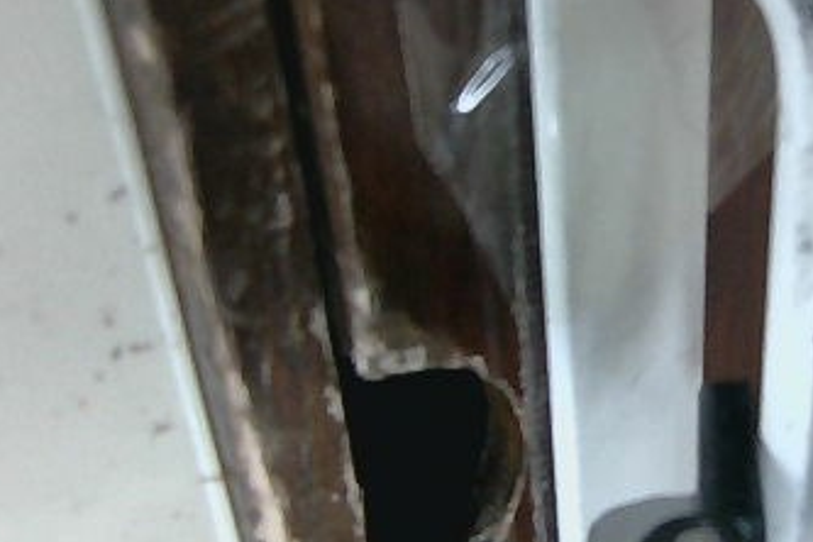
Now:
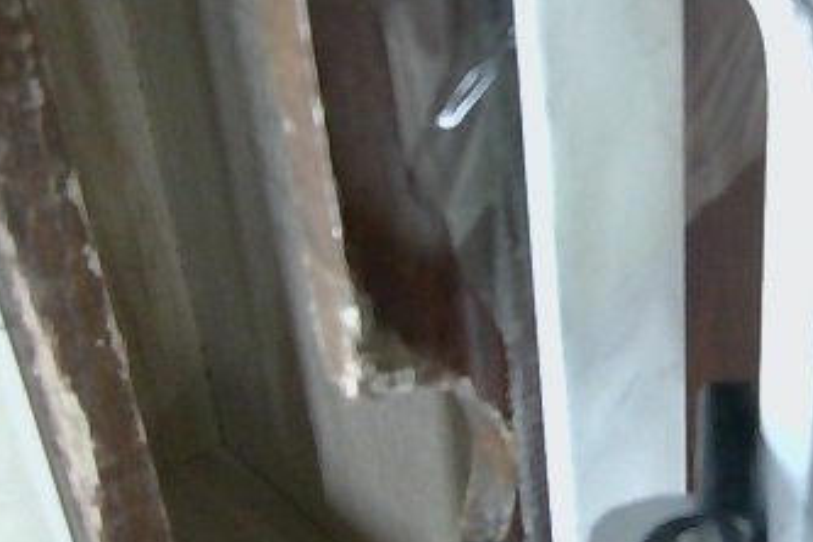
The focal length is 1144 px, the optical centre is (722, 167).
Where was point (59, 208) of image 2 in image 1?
[301, 345]
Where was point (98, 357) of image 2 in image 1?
[333, 513]
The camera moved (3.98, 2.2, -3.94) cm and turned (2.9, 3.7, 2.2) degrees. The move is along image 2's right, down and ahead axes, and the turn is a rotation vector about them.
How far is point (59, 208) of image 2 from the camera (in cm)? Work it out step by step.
Same point in image 1: (301, 345)
Lens distortion: small
Without the rotation = (301, 345) rotated by (-2.9, -3.7, -2.2) degrees = (219, 429)
Disparity in y = 429 − 208 = 221 px
Pixels from centre = 429 − 167 = 262 px
Depth = (focal length × move down − pixels from centre × move ahead) / disparity = (1144 × 2.2 − 262 × (-3.94)) / 221 = (2516.8 − (-1032.28)) / 221 = 3549.08 / 221 = 16.1 cm
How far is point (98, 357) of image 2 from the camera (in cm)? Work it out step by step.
Same point in image 1: (333, 513)
Lens distortion: small
Without the rotation = (333, 513) rotated by (-2.9, -3.7, -2.2) degrees = (256, 604)
Disparity in y = 604 − 357 = 247 px
Pixels from centre = 604 − 167 = 437 px
Depth = (focal length × move down − pixels from centre × move ahead) / disparity = (1144 × 2.2 − 437 × (-3.94)) / 247 = (2516.8 − (-1721.78)) / 247 = 4238.58 / 247 = 17.2 cm
